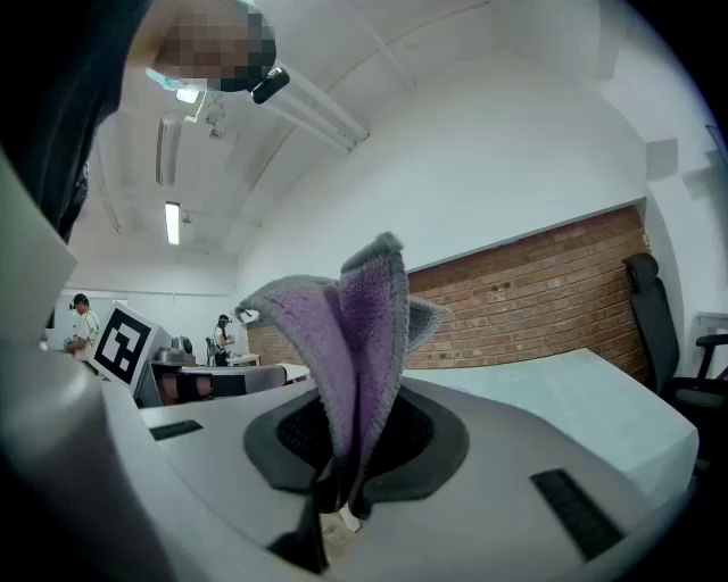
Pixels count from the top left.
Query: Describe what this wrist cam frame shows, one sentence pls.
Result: A gripper holds a purple cloth with grey edging in a white-walled room with a brick section, a black chair, a white table and people in the background.
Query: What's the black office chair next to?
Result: the white table
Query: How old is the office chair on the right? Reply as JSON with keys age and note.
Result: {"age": null, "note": "can't tell from the photo"}
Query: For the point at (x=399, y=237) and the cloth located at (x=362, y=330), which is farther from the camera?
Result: The point at (x=399, y=237)
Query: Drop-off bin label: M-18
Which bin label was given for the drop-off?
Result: M-18
